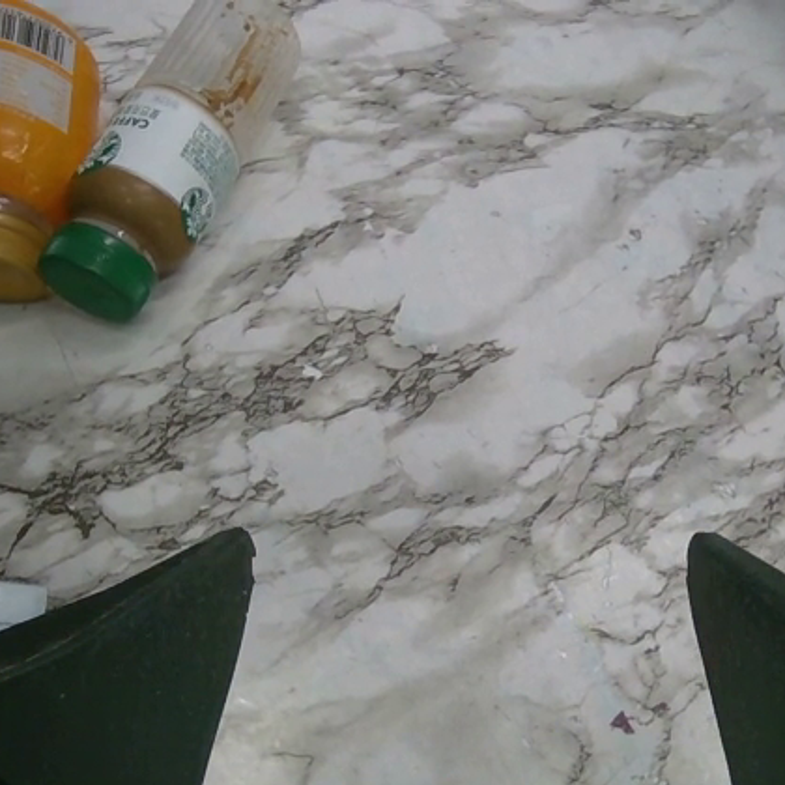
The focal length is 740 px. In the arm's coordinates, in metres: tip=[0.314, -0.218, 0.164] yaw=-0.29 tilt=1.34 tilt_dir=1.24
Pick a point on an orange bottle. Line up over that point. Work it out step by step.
Orange bottle: pixel (12, 88)
Spot straight below the gripper: (418, 676)
Offset right in the image ≈ -0.176 m
Offset up in the image ≈ 0.211 m
Image right, in the arm's axes = (cos(yaw), sin(yaw)) = (cos(-0.29), sin(-0.29)) = (0.958, -0.286)
Image up, in the arm's axes = (-sin(yaw), cos(yaw)) = (0.286, 0.958)
Move = offset right * image right + offset up * image up = -0.176 * (0.958, -0.286) + 0.211 * (0.286, 0.958) = (-0.108, 0.252) m
New position = tip + move = (0.314, -0.218) + (-0.108, 0.252) = (0.206, 0.034) m
Length of the move = sqrt((-0.108)^2 + 0.252^2) = 0.274 m
Lined up before the move (within 0.02 m)? 0.274 >= 0.02, so no
